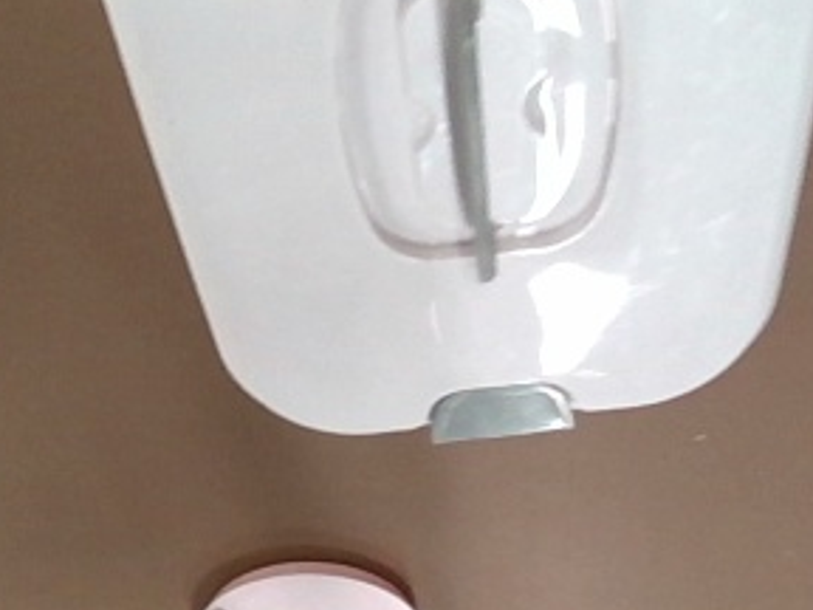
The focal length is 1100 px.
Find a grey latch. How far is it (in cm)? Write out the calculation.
Pixel: (506, 419)
Edge pixels: (429, 419), (567, 406)
Size in the image = √((567 - 429)² + (419 - 406)²) = 139 px
Real size ≈ 6.2 cm
Distance from the camera = focal length × real size / size in the image = 1100 × 6.2 / 139 = 49.1 cm
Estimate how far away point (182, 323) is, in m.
0.654
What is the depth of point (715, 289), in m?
0.449
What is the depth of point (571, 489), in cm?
77.9
